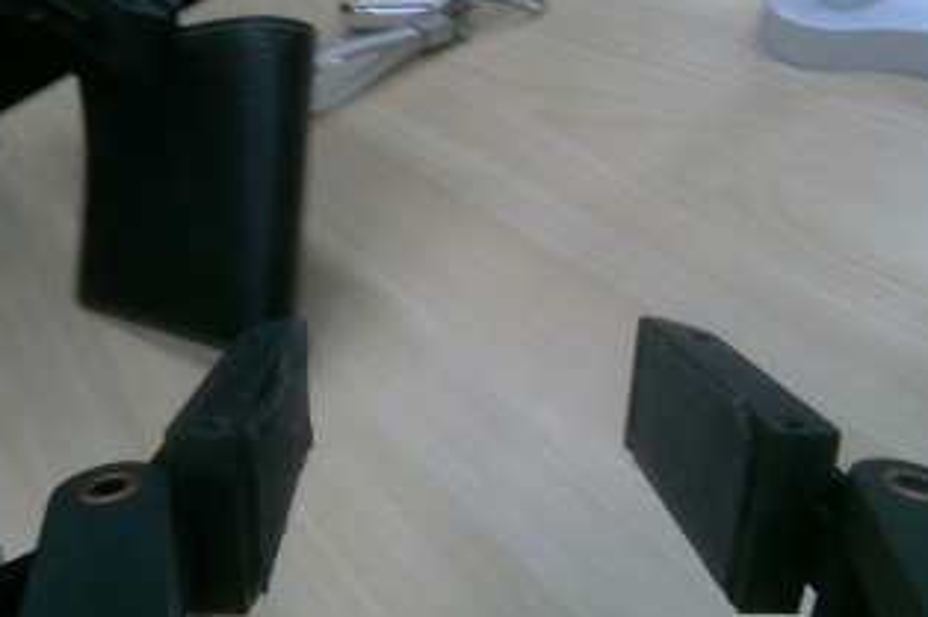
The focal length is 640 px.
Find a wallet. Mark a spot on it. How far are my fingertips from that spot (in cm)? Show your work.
Where the fingertips would meet: pixel (463, 359), depth: about 11.2 cm
Wallet: pixel (199, 137), depth: about 19.4 cm
Ahead = object depth - fingertip depth = 19.4 - 11.2 = 8.2 cm
Right of the fingertips: about -7.3 cm
Down from the fingertips: about -6.2 cm
Straight-line distance = sqrt(ahead^2 + right^2 + down^2) = sqrt(8.2^2 + (-7.3)^2 + (-6.2)^2) = 12.6 cm
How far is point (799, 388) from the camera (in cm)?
16.3
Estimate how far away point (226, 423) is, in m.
0.069
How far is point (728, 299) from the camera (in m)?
0.184
